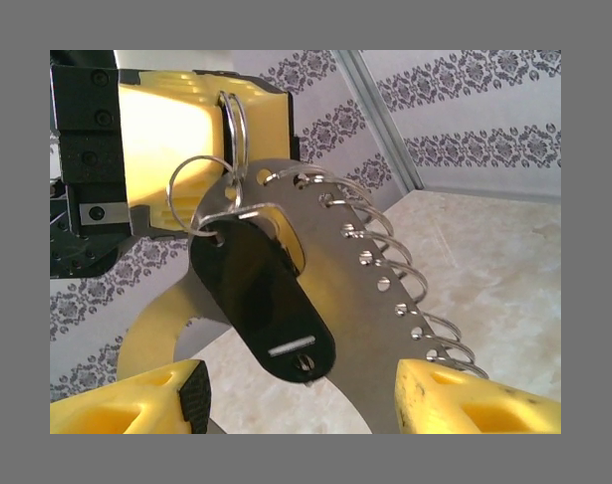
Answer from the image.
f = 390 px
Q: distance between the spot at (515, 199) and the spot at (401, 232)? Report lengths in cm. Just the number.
19.9
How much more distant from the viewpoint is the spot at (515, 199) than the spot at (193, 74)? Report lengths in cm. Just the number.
52.9
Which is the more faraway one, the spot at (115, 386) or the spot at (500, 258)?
spot at (500, 258)
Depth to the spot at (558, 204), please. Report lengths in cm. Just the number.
54.9
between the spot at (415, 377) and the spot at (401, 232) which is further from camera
spot at (401, 232)
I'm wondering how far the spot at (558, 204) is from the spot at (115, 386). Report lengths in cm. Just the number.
62.0
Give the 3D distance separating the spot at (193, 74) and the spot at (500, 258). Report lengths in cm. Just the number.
49.2
